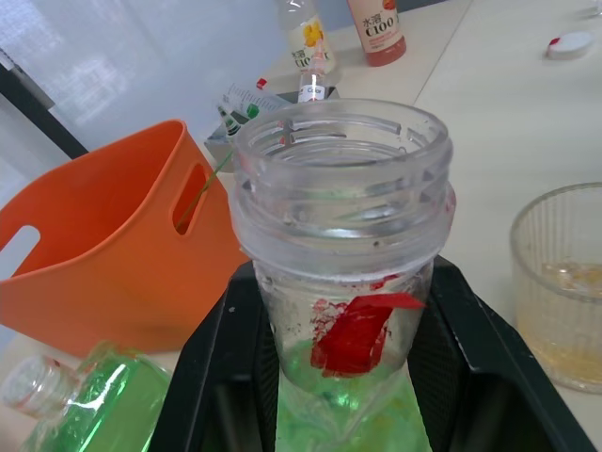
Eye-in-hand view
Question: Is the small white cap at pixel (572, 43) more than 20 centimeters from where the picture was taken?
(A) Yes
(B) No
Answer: (A) Yes

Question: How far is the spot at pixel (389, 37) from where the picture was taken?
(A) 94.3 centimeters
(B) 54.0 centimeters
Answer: (B) 54.0 centimeters

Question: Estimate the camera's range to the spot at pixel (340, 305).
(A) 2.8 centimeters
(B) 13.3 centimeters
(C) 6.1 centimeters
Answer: (C) 6.1 centimeters

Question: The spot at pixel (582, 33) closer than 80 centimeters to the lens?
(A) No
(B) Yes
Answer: (B) Yes

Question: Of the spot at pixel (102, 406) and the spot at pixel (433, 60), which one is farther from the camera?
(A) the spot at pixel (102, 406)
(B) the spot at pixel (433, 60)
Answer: (B) the spot at pixel (433, 60)

